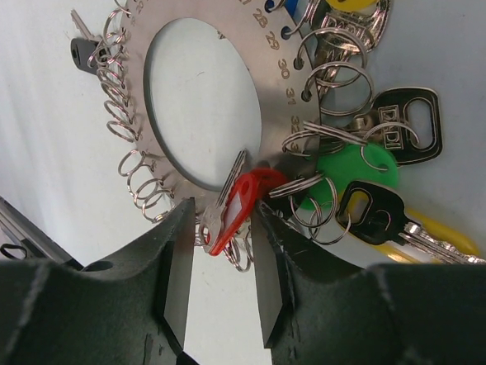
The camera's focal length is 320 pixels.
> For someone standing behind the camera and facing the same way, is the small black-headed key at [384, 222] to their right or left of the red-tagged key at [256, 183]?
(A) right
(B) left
A
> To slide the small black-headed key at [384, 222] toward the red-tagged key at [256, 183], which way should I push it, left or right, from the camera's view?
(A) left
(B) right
A
